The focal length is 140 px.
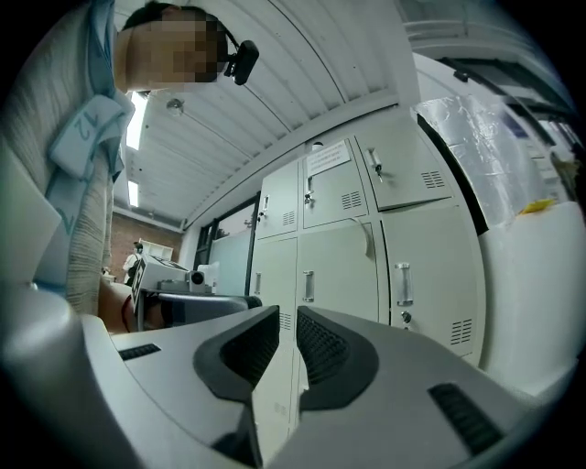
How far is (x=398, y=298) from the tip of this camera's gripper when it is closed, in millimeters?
365

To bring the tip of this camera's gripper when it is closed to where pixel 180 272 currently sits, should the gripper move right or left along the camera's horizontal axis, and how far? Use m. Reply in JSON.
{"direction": "left", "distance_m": 0.137}

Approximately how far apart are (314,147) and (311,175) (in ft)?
0.782

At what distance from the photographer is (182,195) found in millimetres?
2614

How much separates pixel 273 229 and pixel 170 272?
1.841 feet

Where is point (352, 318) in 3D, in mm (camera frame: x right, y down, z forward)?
(42, 51, 80)

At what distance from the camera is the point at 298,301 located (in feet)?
1.609

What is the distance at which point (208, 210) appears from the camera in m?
2.844

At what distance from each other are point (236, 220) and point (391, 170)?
2.651m

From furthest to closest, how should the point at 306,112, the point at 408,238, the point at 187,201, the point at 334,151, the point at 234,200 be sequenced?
the point at 187,201
the point at 234,200
the point at 306,112
the point at 334,151
the point at 408,238

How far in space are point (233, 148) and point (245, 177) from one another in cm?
45.6

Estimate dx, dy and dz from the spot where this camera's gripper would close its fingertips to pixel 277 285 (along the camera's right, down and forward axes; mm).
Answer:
(-39, 139, 469)

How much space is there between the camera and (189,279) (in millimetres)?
158

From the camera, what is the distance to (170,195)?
2.552 meters

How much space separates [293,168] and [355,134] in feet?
1.198

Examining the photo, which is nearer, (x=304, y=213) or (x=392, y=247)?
(x=392, y=247)

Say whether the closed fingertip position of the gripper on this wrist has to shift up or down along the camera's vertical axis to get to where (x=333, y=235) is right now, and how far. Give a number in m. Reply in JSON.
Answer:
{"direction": "up", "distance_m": 0.069}

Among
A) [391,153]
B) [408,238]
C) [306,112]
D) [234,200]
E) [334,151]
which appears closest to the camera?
[408,238]

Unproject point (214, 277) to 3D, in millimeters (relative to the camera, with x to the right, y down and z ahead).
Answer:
(-910, 451, 1564)

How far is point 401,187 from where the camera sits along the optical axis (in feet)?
1.154

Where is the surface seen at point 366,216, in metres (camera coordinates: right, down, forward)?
(0.260, -0.079, 0.423)

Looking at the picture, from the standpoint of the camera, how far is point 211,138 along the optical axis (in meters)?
1.479

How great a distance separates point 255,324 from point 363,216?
18.30 inches

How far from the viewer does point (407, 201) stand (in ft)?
1.094

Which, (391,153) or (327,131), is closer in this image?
(391,153)

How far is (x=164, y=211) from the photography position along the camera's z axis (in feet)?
10.445

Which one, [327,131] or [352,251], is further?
[327,131]
